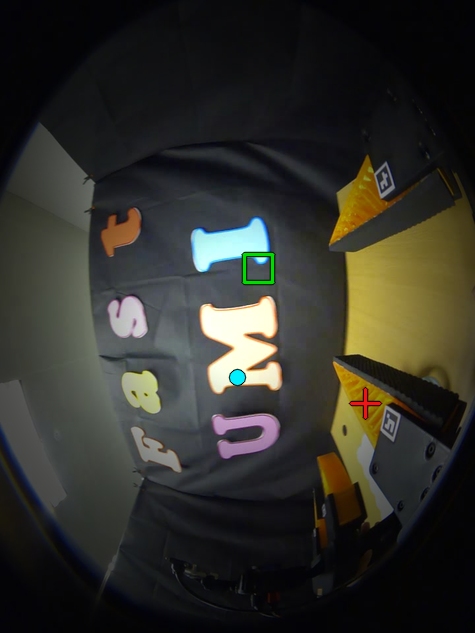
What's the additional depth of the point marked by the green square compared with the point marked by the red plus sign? Roughly 0.613 metres
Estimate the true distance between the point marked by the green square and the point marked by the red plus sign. Roughly 0.652 metres
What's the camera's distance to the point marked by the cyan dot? Roughly 0.777 metres
